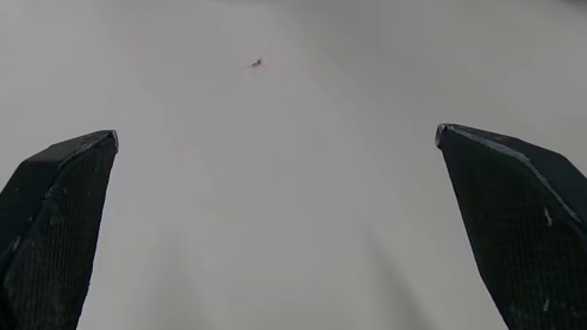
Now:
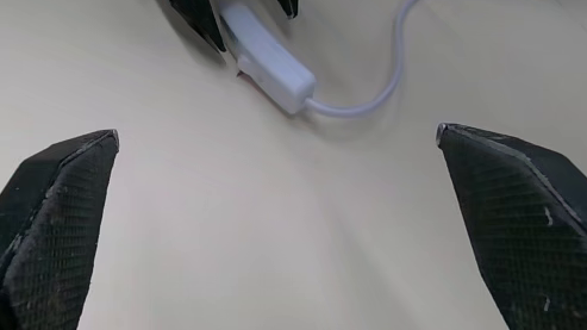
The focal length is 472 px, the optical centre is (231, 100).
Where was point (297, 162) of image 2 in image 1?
[303, 149]
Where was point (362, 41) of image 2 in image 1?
[384, 44]
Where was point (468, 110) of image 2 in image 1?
[494, 115]
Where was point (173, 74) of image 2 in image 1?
[192, 63]
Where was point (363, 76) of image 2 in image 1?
[382, 76]
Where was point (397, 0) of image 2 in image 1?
[424, 11]
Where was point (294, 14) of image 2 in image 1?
moved
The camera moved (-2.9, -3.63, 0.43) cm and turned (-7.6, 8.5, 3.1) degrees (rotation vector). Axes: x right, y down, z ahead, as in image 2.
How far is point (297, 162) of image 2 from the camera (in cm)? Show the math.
Match in image 1: (303, 149)
Lens distortion: small
Corrected for the turn = (303, 149) rotated by (7.6, -8.5, -3.1) degrees = (233, 84)
Shift in y = 84 - 162 = -78 px
Pixels from centre = 84 - 100 = -16 px
Depth = (focal length · move down - pixels from centre · move ahead) / shift = (472 · (-3.63) - (-16) · 0.43) / (-78) = (-1713.36 - (-6.88)) / (-78) = -1706.48 / (-78) = 21.9 cm
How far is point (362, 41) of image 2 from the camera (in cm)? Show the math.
Match in image 1: (384, 44)
Lens distortion: small
Corrected for the turn = (384, 44) rotated by (7.6, -8.5, -3.1) degrees = (308, -24)
Shift in y = -24 - 41 = -65 px
Pixels from centre = -24 - 100 = -124 px
Depth = (focal length · move down - pixels from centre · move ahead) / shift = (472 · (-3.63) - (-124) · 0.43) / (-65) = (-1713.36 - (-53.32)) / (-65) = -1660.04 / (-65) = 25.5 cm
